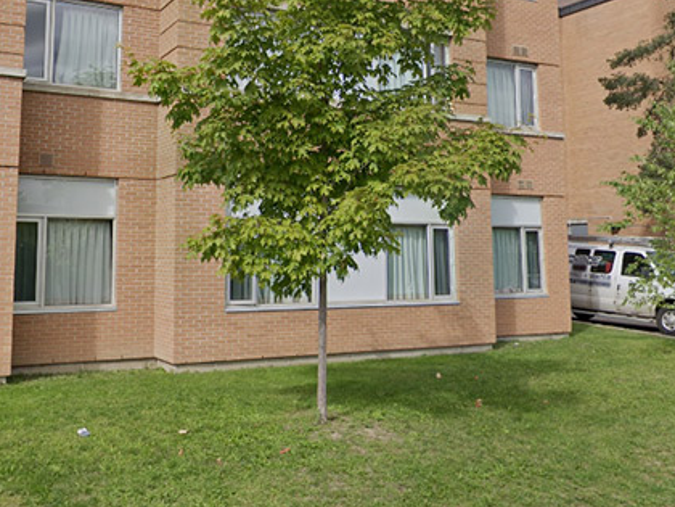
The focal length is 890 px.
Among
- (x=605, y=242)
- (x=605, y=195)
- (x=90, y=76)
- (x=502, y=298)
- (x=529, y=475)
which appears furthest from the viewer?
(x=605, y=195)

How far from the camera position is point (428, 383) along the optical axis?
11855mm

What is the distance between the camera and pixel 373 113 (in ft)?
27.6

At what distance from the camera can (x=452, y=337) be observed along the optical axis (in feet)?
49.7

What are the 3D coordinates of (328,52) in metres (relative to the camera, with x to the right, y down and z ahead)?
(-0.07, -1.87, 8.10)

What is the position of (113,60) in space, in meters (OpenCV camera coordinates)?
(-3.44, -3.03, 13.88)

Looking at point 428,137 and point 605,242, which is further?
point 605,242

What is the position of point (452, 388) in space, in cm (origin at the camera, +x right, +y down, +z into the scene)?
(151, 169, 1159)

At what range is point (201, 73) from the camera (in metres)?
8.23

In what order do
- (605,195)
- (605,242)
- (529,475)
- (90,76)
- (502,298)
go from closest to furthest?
(529,475), (90,76), (502,298), (605,242), (605,195)

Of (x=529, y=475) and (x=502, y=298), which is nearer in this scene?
(x=529, y=475)

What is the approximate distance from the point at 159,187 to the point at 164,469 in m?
6.73

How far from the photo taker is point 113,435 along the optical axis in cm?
874

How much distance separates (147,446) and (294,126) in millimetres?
3132

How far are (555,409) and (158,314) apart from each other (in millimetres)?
6185

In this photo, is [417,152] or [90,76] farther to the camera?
[90,76]

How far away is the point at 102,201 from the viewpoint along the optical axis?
13598 mm

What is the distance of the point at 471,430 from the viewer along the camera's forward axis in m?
9.38

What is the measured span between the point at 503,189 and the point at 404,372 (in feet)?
17.2

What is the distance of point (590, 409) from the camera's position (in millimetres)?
10632

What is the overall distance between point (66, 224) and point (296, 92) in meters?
6.47

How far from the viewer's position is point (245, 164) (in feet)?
27.8

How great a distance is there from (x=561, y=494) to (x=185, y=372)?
6506 millimetres
